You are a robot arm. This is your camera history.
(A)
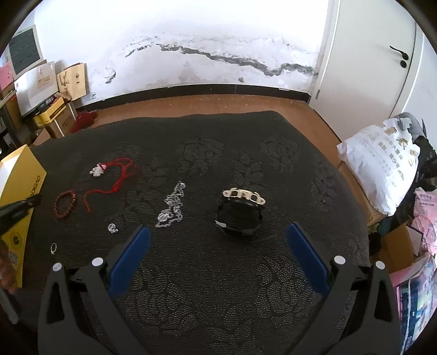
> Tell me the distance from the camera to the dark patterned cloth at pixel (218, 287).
0.171 metres
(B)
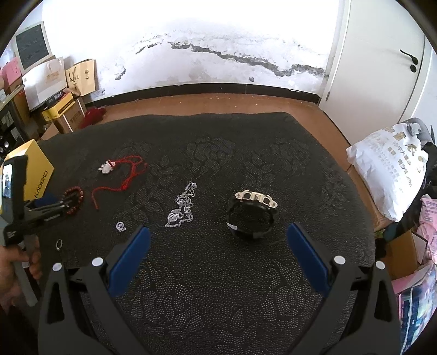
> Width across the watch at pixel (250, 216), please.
0.061 metres
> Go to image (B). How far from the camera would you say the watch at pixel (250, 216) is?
0.207 metres
